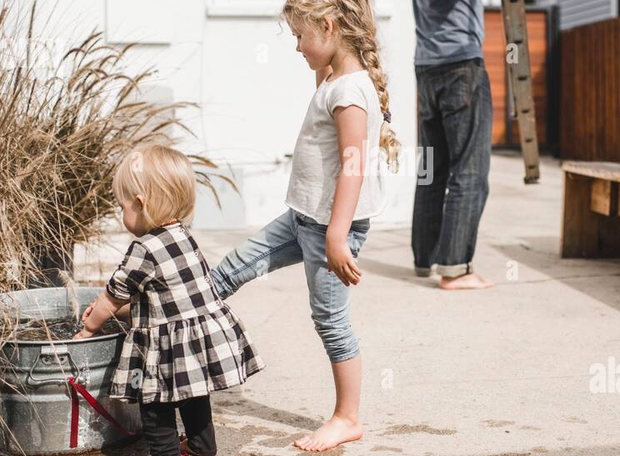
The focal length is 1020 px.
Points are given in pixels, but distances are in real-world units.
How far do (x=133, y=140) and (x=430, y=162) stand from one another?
1.88 m

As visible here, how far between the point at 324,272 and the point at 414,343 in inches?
50.0

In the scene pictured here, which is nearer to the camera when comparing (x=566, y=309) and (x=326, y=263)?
(x=326, y=263)

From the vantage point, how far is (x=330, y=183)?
2.98m

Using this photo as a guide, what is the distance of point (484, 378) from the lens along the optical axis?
144 inches

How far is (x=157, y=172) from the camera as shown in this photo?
9.18ft

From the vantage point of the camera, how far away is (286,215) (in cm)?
324

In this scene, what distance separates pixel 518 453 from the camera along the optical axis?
2.87 m

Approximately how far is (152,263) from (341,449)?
0.76 m

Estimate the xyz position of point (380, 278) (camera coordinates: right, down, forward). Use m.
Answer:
(0.38, 0.27, 5.52)

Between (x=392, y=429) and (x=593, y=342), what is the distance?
1346 millimetres

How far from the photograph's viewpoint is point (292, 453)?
2923 millimetres

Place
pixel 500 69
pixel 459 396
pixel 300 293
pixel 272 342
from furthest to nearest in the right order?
1. pixel 500 69
2. pixel 300 293
3. pixel 272 342
4. pixel 459 396

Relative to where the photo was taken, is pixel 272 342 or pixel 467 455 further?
pixel 272 342

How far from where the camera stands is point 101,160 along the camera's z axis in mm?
3817

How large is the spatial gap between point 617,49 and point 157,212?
37.2 ft

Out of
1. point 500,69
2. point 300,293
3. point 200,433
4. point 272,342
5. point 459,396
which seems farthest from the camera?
point 500,69

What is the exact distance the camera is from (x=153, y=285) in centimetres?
279

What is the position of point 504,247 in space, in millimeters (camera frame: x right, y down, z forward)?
(1264, 126, 6537)

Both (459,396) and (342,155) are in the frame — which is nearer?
(342,155)

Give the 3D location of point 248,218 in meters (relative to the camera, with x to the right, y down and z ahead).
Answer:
(-0.43, -0.07, 7.27)

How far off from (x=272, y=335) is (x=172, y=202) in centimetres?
160

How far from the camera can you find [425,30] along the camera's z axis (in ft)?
16.9
